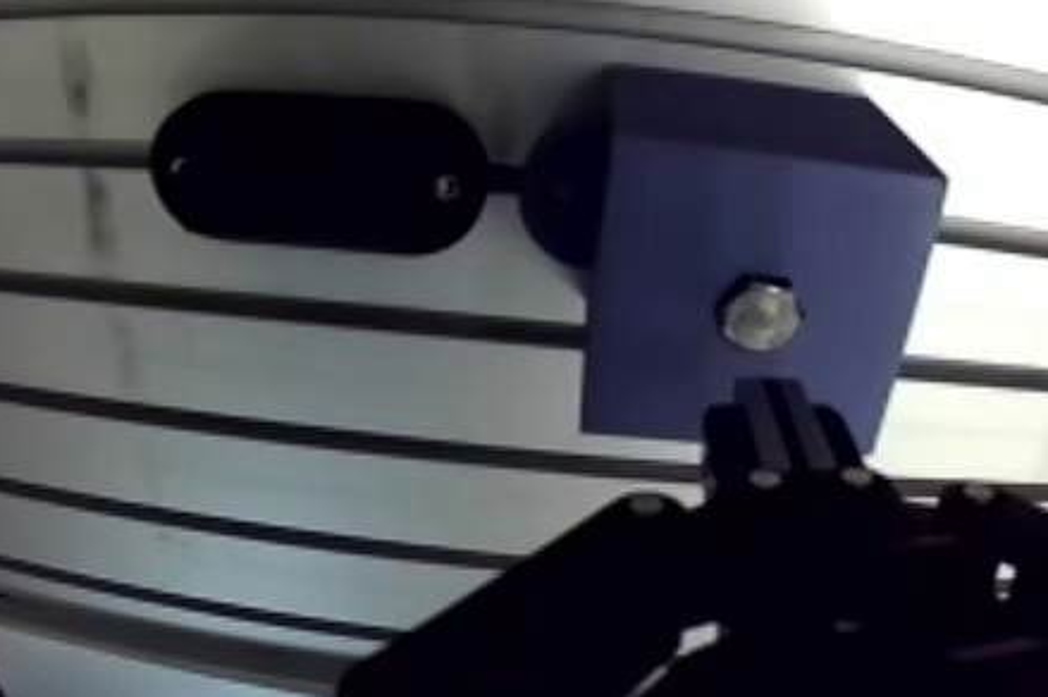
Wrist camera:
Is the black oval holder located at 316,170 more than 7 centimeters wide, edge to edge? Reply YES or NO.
NO
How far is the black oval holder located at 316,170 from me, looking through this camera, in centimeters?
It's 24.7 centimeters away.
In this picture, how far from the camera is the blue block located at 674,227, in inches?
Its depth is about 7.7 inches.
